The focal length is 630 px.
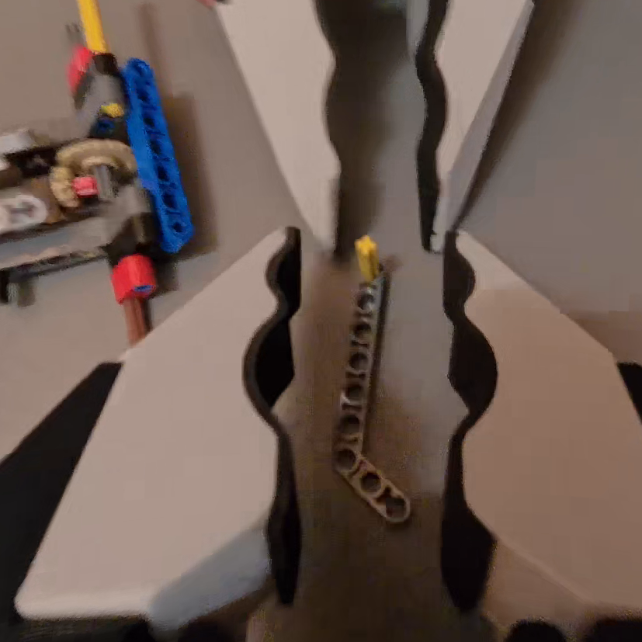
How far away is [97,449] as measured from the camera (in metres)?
0.084

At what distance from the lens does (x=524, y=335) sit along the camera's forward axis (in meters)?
0.099

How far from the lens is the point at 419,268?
0.561 ft

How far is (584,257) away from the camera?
16.6 cm

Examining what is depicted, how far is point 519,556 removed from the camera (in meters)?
0.067

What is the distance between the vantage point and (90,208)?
178 millimetres

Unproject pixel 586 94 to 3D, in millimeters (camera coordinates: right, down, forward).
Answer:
(82, -70, 183)

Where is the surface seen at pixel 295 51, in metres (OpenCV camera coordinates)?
(-0.005, -0.061, 0.140)

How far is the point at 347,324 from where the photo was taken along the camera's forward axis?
0.168 meters

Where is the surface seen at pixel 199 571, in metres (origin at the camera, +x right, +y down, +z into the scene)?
(-0.012, 0.026, 0.068)

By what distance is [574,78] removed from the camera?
0.186m

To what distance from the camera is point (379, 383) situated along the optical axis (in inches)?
6.36
